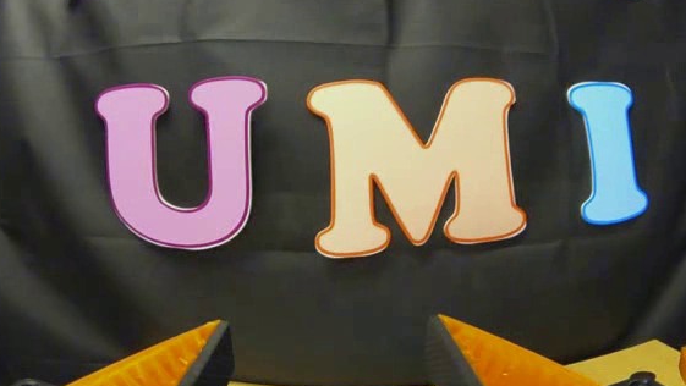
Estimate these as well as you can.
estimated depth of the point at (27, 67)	22.1 inches
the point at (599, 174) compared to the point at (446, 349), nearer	the point at (446, 349)
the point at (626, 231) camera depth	22.5 inches
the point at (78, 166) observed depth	23.0 inches
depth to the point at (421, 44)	23.1 inches
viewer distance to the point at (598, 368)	21.5 inches
